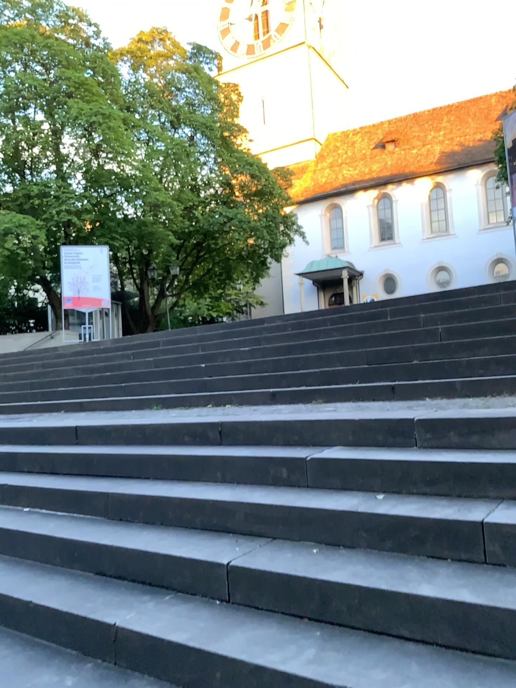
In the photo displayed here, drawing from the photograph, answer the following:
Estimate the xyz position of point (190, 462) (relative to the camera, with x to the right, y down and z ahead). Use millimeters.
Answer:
(-374, 712, 3256)

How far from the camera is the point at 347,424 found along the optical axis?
3092 millimetres

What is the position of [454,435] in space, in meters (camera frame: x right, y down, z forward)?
(0.94, 0.47, 2.73)

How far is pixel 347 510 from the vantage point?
230 cm

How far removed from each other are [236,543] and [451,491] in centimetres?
91

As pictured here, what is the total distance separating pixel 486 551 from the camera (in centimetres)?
197

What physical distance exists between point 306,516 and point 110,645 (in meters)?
0.88

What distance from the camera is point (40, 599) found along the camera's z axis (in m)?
2.34

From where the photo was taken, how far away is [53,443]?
4.19 meters

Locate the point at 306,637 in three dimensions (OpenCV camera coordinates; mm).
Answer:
(154, 936, 1790)

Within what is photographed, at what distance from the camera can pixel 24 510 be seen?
321 cm

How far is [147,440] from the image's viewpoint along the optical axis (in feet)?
12.5

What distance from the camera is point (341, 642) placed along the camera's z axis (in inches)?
68.6

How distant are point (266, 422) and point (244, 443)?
0.18m

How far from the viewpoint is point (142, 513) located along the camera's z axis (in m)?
2.89

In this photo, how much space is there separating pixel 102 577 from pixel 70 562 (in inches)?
10.6

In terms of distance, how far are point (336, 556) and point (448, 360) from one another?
2827 millimetres

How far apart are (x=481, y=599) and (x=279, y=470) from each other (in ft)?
4.32
